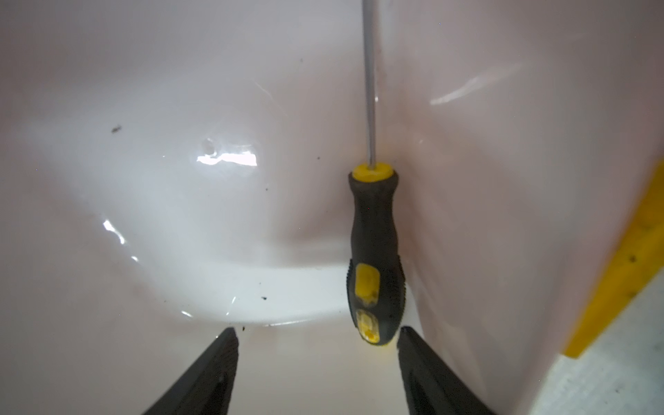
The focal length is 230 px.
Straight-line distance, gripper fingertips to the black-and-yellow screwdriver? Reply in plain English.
Straight-line range from the fingertips to the black-and-yellow screwdriver: 3.0 cm.
